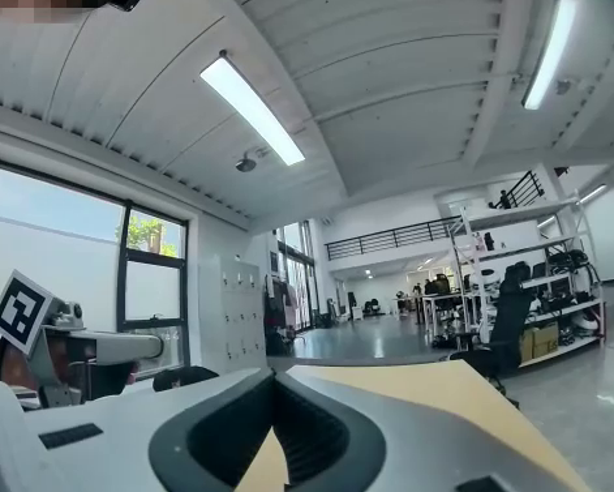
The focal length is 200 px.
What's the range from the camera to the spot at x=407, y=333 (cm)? approx. 339.5 cm
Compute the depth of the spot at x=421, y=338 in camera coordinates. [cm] approx. 290.9 cm
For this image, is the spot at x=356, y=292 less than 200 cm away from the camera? no
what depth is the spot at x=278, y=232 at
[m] approx. 4.609 m
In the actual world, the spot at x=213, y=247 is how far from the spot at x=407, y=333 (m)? approx. 3.749 m
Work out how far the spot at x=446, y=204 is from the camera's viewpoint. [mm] approx. 4668 mm
